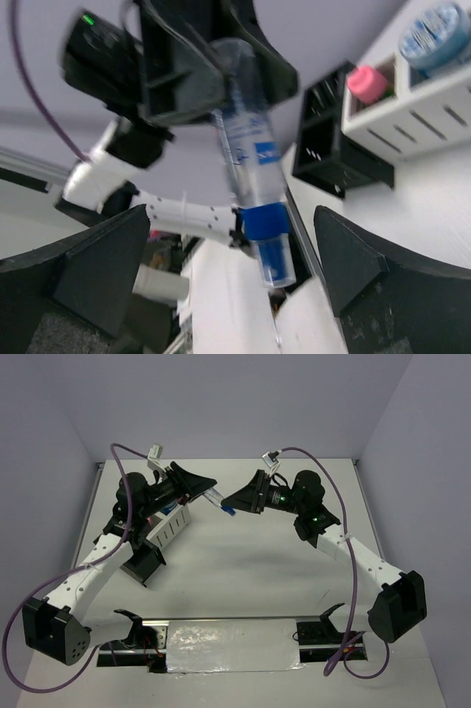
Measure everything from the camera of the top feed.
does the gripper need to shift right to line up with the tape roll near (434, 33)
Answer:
Yes
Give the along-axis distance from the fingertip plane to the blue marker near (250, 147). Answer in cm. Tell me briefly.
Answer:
Around 1.9 centimeters forward.
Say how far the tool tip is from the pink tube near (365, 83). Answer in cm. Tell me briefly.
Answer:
Close to 32.8 centimeters.
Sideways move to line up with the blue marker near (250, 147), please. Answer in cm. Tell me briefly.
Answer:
About 1.0 centimeters right, I think.
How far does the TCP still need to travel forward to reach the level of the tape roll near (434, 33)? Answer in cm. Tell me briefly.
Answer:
About 22.6 centimeters.
